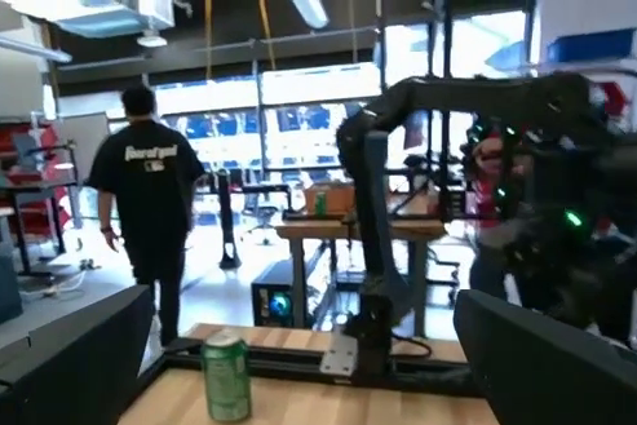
**Question:** Depth to the green can seen at [225, 353], please.
**Answer:** 575 mm.

**Question:** From the image, estimate how long the green can seen at [225, 353] really is.
**Answer:** 126 mm.

**Question:** Does the green can seen at [225, 353] stretch wider than 40 mm?
**Answer:** Yep.

